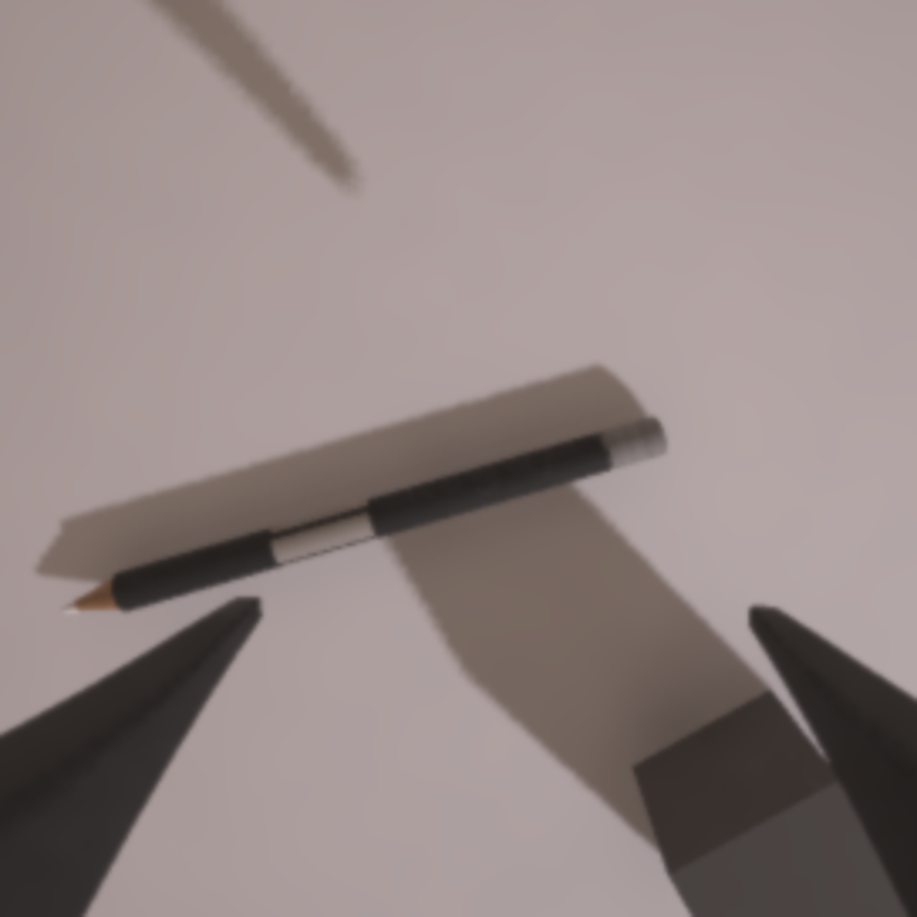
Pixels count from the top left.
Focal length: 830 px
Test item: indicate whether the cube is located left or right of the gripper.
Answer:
right
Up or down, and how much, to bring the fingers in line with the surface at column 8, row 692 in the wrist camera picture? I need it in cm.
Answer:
3.8 down
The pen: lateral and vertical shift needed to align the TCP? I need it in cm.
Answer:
2.8 to the left and 0.6 up
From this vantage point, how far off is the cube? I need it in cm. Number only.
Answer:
16.3
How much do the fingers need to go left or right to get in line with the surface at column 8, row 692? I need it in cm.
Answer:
11.7 to the left
